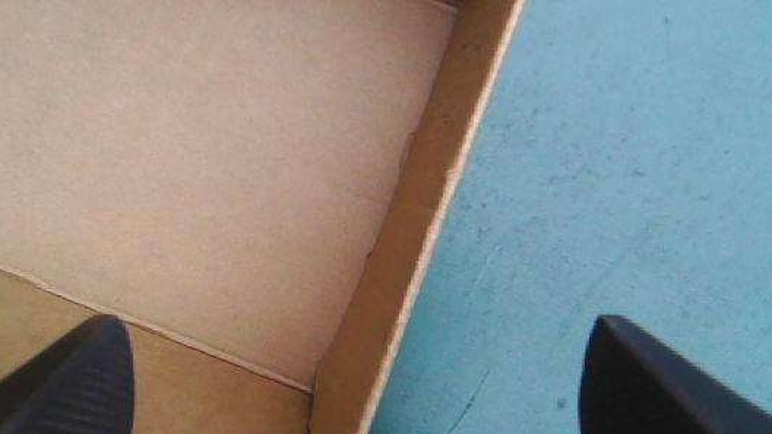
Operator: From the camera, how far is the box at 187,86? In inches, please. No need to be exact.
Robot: 12 inches
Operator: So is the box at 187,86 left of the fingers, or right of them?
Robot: left
